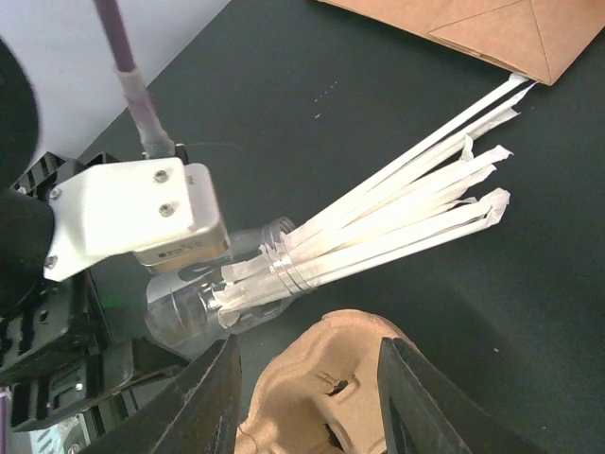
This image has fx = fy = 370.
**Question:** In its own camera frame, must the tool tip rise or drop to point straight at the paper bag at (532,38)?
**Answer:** Up

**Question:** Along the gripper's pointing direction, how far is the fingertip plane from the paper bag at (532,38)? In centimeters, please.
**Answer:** About 25.4 cm

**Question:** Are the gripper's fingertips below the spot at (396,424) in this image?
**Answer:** No

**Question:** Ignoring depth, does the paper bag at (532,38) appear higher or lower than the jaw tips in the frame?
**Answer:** Higher

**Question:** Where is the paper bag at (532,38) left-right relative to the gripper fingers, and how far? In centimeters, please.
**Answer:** Right: 17.5 cm

